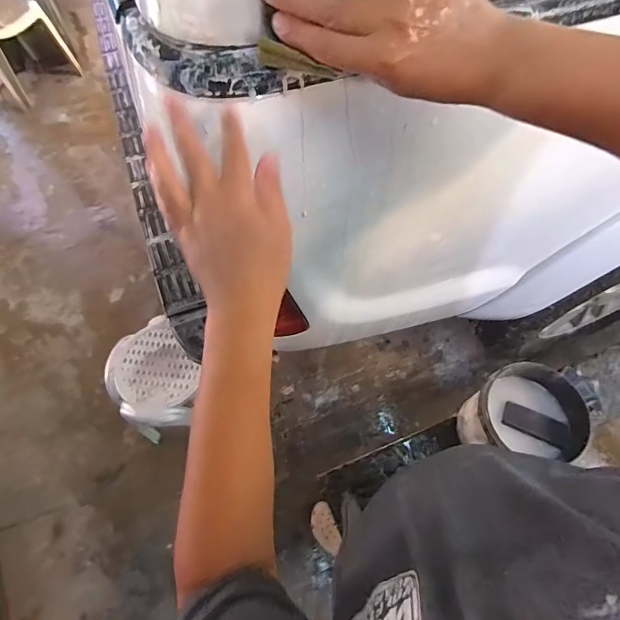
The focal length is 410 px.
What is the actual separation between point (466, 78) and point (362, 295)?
0.418 m

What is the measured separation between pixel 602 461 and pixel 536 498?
57.47 inches

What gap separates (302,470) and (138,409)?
0.609 meters

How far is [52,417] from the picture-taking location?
5.328ft

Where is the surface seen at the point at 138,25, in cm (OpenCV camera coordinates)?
(-14.6, -24.2, 34.7)

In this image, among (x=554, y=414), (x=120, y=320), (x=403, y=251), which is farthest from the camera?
(x=120, y=320)

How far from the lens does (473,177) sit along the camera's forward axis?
51.3cm

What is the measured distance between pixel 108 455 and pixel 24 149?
187.9cm

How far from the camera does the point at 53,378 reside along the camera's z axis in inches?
65.67

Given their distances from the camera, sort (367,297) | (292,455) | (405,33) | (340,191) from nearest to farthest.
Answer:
(405,33), (340,191), (367,297), (292,455)

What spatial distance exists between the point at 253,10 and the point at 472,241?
0.485 metres

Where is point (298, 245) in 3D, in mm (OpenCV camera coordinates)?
(-15, -81, 512)

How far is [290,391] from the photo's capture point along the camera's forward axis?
1.525 metres

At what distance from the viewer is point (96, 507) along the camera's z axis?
4.735 ft

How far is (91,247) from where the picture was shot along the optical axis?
6.440 feet

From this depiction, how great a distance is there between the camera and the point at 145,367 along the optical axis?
46.99 inches

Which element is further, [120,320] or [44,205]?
[44,205]

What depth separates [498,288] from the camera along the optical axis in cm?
85.1

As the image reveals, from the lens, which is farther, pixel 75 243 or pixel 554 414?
pixel 75 243

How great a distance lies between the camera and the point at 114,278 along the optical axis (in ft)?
6.106

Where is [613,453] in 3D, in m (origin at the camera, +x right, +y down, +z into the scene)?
(1.069, 0.507, 1.433)

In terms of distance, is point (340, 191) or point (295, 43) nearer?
point (295, 43)

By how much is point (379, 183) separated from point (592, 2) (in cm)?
24.2
